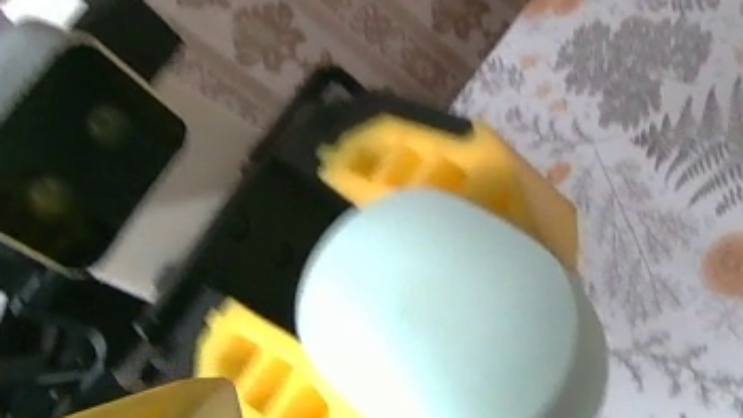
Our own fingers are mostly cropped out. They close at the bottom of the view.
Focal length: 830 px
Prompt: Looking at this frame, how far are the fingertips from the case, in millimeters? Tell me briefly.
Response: 43 mm.

